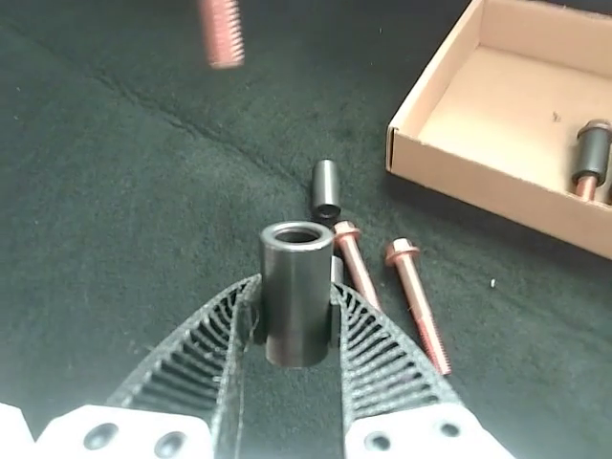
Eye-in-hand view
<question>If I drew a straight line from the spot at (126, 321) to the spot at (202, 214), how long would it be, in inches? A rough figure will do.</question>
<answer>3 inches</answer>
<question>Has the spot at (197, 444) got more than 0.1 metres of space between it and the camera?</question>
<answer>nope</answer>
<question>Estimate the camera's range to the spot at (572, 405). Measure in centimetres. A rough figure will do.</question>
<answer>21 centimetres</answer>
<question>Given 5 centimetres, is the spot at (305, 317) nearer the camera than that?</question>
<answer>nope</answer>
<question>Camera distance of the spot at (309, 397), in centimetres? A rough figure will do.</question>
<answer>23 centimetres</answer>
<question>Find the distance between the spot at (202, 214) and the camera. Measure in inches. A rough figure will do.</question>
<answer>11 inches</answer>
